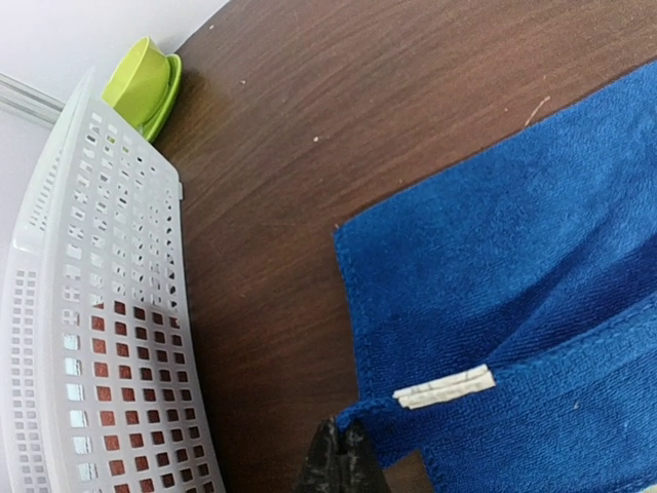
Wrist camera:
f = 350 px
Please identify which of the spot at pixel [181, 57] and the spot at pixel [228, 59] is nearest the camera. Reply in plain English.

Between the spot at pixel [181, 57] and the spot at pixel [228, 59], the one closer to the camera is the spot at pixel [228, 59].

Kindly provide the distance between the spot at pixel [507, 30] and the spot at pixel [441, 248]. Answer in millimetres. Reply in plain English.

Between the spot at pixel [507, 30] and the spot at pixel [441, 248], the distance is 123 millimeters.

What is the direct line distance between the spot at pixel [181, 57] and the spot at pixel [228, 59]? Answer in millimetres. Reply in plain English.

The segment joining the spot at pixel [181, 57] and the spot at pixel [228, 59] has a length of 126 millimeters.

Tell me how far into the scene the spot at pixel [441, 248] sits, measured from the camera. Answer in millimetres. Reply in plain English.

The z-distance from the camera to the spot at pixel [441, 248] is 137 millimeters.

